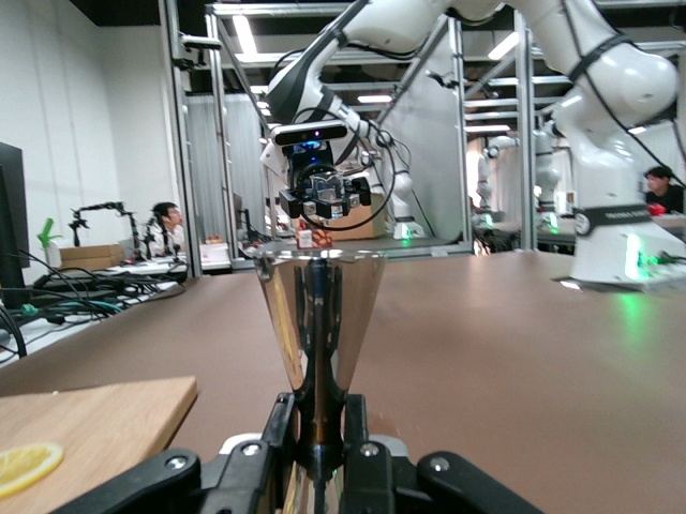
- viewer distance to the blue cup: not visible
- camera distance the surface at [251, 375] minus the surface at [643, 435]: 17.1 centimetres
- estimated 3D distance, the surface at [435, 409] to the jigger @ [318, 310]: 26.6 centimetres
